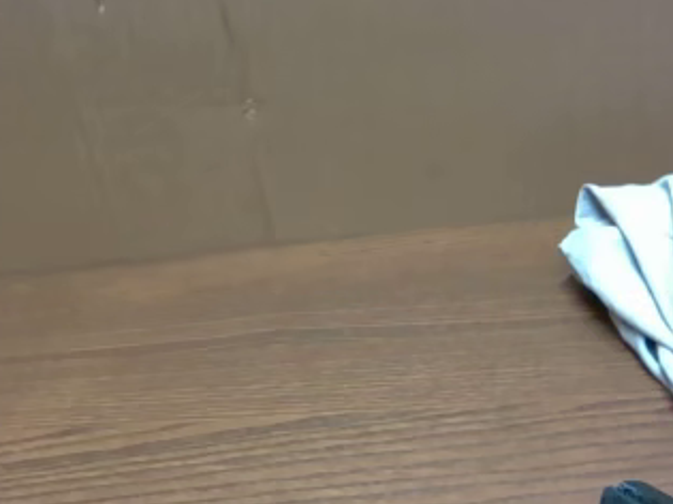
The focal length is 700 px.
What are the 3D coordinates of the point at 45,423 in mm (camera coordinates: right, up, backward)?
(-192, -114, -439)

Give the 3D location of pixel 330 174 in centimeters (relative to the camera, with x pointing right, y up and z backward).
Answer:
(-0.8, 6.8, -61.3)

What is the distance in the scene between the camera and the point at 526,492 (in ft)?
1.12

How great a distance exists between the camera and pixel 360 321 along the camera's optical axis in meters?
0.51

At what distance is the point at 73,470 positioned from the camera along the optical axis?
1.289 ft

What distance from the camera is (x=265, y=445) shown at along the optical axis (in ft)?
1.30

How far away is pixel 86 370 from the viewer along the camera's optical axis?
0.49 metres

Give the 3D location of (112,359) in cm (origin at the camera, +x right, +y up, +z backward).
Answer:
(-16.8, -8.0, -50.1)

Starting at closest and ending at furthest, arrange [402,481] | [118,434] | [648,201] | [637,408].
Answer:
[402,481], [637,408], [118,434], [648,201]

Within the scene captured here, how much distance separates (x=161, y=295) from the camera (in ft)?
1.93

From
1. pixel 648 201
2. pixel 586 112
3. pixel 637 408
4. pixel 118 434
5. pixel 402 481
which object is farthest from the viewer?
pixel 586 112

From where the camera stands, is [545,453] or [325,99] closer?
[545,453]

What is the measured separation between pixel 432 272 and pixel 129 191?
0.28m

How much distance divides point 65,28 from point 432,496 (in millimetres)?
463

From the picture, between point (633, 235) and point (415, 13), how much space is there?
0.24 metres

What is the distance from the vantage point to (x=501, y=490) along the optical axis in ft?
1.13

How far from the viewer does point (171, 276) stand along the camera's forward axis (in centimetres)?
62.1

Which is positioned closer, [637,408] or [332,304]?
[637,408]

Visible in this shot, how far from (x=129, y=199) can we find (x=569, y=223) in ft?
1.28

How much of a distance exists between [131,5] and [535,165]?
0.36 metres

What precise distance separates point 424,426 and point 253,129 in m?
0.31

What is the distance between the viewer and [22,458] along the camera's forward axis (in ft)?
1.34

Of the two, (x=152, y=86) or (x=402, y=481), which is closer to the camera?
(x=402, y=481)
